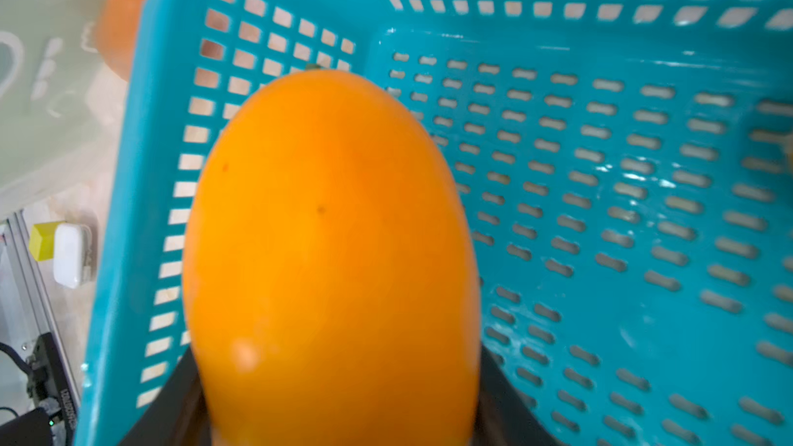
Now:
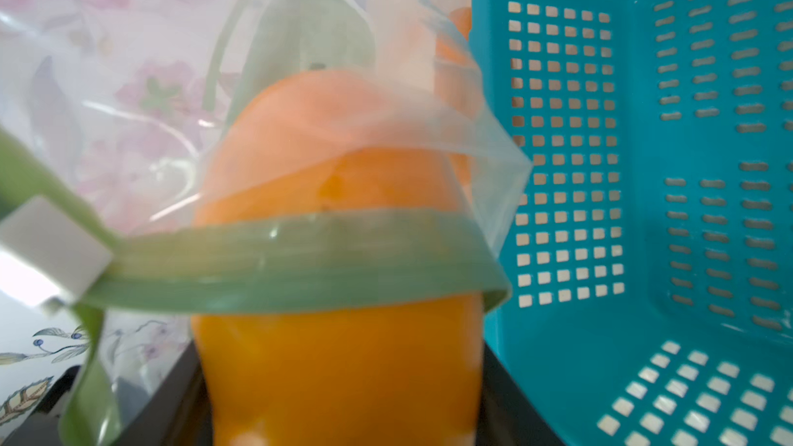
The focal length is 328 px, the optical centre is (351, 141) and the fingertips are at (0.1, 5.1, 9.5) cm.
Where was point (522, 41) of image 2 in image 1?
[226, 47]
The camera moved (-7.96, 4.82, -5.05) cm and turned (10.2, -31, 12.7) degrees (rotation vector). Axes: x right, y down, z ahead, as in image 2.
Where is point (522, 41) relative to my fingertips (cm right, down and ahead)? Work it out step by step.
Match in image 1: (226, 47)
Lens distortion: small
With the camera's turn undone = (226, 47) rotated by (-10.2, 31, -12.7) degrees = (400, 120)
Disparity in x = 400 - 522 = -122 px
Pixels from centre = 400 - 351 = 49 px
Depth = (focal length * move right - pixels from centre * move ahead) / disparity = (328 * (-7.96) - 49 * (-5.05)) / (-122) = (-2610.88 - (-247.45)) / (-122) = -2363.43 / (-122) = 19.4 cm
Right of the camera: about 10.2 cm
Down from the camera: about -5.5 cm
Offset = (right, down, depth) - fingertips = (10.2, -5.5, 19.4) - (0.1, 5.1, 9.5) = (10.1, -10.6, 9.9) cm
If I closed now, would that point be between the fingertips? no
